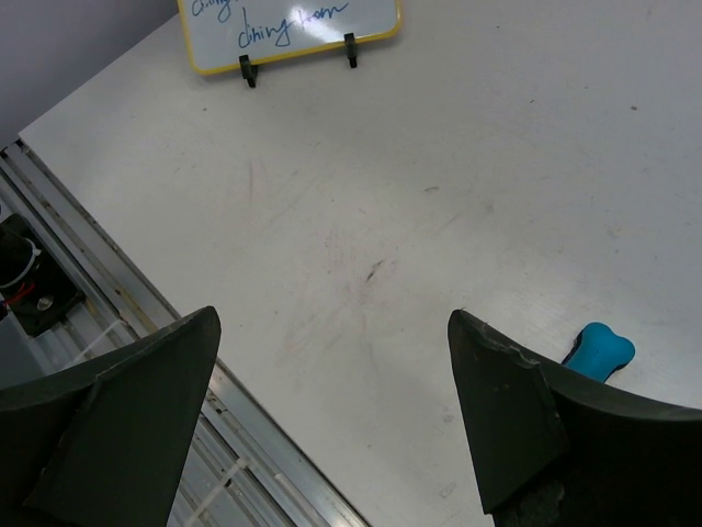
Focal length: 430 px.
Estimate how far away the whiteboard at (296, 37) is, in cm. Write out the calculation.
Real size ~ 27.6 cm
Opposite edges: (185, 37), (383, 37)
Size in pixels = 383 - 185 = 198 px
Depth = focal length * real size / size in pixels = 430 * 27.6 / 198 = 59.9 cm
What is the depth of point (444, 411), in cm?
35.2
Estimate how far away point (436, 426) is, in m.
0.347
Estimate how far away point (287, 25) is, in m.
0.572
